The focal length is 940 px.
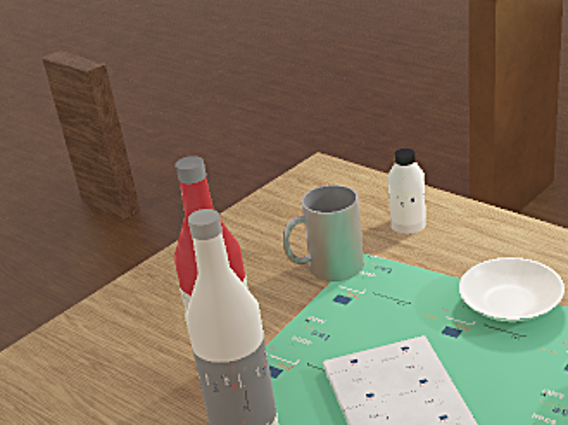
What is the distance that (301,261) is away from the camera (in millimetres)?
1327

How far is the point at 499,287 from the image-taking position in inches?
49.57

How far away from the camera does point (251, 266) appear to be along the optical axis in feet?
4.548

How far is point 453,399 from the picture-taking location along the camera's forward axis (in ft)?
3.503

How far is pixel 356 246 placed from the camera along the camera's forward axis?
1.311 meters

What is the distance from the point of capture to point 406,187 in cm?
137.3

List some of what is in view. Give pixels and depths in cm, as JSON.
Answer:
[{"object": "bottle", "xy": [230, 351], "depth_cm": 95.8}, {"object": "bowl", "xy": [511, 289], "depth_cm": 125.2}, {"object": "mug", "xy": [330, 234], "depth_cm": 128.5}]

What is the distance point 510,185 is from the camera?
2.816m
